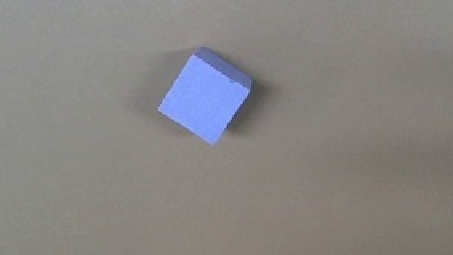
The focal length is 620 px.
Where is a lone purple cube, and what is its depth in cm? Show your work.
Location: (205, 98)
Endpoints: (176, 75), (237, 114)
Span in pixels = √((237 − 176)² + (114 − 75)²) = 72 px
Real span ≈ 6.2 cm
Depth = focal length × real span / span in pixels = 620 × 6.2 / 72 = 53.4 cm
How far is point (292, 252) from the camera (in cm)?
63.4
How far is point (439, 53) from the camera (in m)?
0.590
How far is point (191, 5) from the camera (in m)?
0.583
